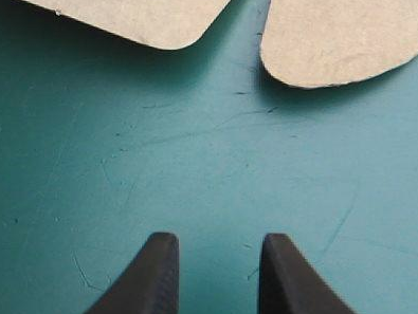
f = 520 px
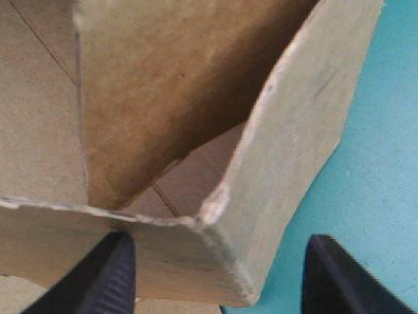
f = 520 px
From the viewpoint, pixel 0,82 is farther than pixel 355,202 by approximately 55mm.
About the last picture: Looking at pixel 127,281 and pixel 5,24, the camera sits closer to pixel 127,281.
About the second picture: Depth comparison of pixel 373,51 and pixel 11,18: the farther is pixel 11,18.
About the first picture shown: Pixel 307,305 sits 88mm from the camera.
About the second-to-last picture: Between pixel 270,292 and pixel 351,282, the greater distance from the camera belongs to pixel 351,282.
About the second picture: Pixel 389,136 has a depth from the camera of 286mm.
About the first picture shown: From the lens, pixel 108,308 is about 86mm away.
